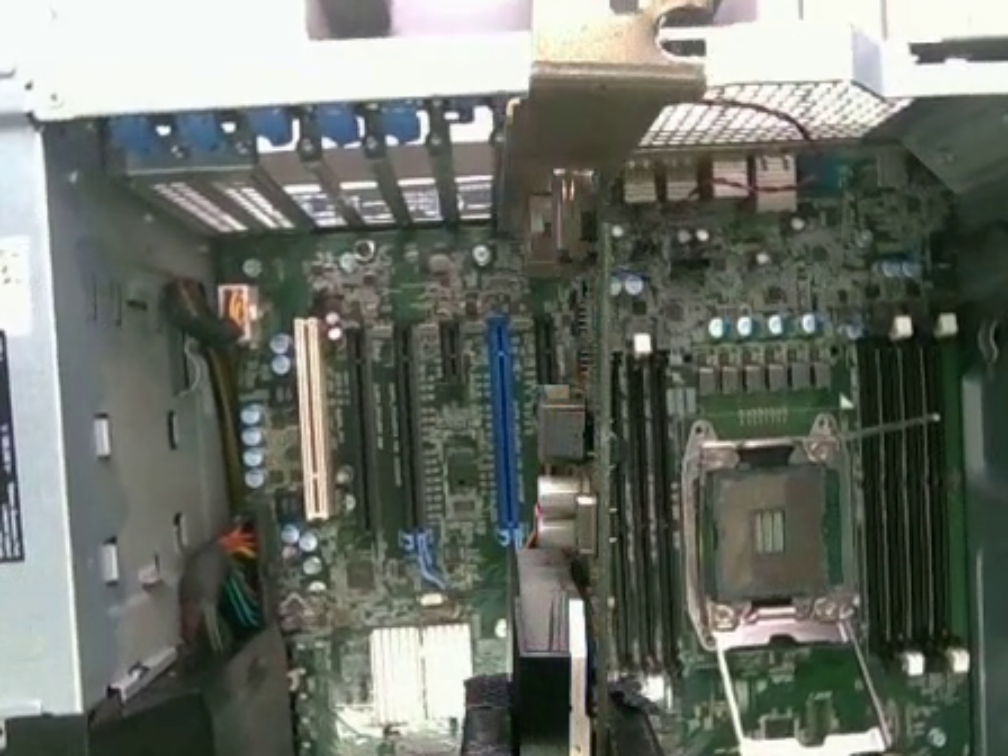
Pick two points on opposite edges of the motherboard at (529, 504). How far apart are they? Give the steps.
Actual span ≈ 31.6 cm
Edge pixels: (249, 521), (958, 478)
Apparent span = √((958 − 249)² + (521 − 478)²) = 710 px
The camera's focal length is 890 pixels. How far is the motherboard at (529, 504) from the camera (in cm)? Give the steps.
Depth = focal length × actual span / apparent span = 890 × 31.6 / 710 = 39.6 cm
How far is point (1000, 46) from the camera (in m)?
0.261
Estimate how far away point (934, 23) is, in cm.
41.6
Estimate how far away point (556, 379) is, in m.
0.394
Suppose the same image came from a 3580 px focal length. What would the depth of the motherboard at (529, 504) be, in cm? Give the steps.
Depth = focal length × actual span / apparent span = 3580 × 31.6 / 710 = 159.3 cm
